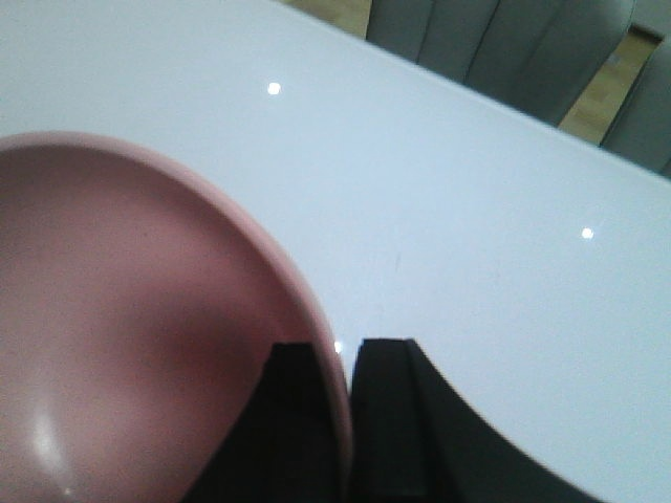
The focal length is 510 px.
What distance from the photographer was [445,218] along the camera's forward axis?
0.485m

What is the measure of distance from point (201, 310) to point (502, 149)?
48.8 centimetres

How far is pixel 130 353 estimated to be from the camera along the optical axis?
0.155 metres

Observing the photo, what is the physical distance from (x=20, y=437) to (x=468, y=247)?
0.383 meters

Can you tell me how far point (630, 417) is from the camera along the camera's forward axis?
1.232 feet

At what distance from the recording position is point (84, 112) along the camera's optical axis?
51.4 centimetres

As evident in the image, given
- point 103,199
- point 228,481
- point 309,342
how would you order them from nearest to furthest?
1. point 228,481
2. point 309,342
3. point 103,199

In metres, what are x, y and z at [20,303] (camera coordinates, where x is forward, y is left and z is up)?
(0.144, 0.087, -0.018)

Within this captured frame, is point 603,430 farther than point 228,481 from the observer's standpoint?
Yes

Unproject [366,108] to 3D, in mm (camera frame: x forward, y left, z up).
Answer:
(585, -37, 148)

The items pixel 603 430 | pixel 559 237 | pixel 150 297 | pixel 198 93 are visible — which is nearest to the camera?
pixel 150 297

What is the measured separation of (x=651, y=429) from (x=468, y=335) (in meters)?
0.140

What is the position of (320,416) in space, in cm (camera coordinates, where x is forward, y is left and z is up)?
(8.8, 0.2, -3.0)

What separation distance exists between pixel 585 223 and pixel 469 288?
16.0 cm

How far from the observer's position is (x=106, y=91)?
0.542 m

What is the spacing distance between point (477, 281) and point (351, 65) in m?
0.338

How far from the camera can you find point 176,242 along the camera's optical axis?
14.0 cm

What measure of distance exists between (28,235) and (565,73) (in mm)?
956

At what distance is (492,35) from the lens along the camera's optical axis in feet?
3.413

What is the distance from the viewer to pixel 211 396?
0.509 feet

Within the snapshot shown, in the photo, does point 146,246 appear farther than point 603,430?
No

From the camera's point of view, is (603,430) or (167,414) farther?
(603,430)

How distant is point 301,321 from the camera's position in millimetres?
193
